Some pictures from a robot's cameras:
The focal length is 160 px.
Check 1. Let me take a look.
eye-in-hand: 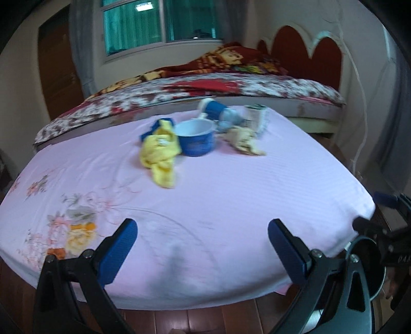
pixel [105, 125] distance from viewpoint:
55.6cm
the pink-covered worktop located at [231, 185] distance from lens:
24.0cm
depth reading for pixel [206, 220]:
19.6cm
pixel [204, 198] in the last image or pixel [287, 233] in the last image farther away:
Pixel [204, 198] in the last image
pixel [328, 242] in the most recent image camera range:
14.3cm
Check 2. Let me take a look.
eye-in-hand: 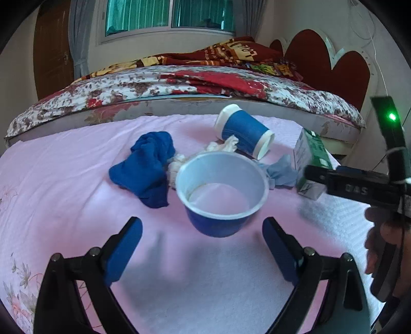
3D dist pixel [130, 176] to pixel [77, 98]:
41.4cm
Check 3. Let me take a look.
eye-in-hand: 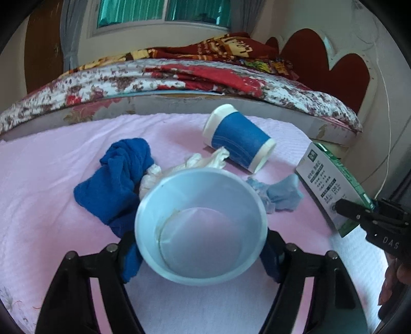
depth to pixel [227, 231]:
14.1cm
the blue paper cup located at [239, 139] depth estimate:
18.2cm
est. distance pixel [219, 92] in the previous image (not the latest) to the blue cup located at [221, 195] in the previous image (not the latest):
33.5cm
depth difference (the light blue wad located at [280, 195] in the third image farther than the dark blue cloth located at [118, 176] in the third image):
2.2cm
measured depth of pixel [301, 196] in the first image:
20.6cm
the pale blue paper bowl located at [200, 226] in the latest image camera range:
14.3cm
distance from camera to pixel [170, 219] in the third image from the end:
20.1cm
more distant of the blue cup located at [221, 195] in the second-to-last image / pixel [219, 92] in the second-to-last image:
Pixel [219, 92] in the second-to-last image
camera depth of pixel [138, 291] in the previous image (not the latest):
10.3cm
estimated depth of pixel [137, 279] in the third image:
10.2cm
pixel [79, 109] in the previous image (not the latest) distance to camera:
33.3cm
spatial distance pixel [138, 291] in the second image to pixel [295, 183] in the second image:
23.8cm
